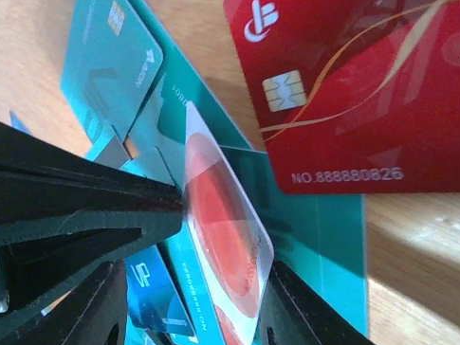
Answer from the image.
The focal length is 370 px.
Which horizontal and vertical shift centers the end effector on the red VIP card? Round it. Roughly 3 cm right and 6 cm up.
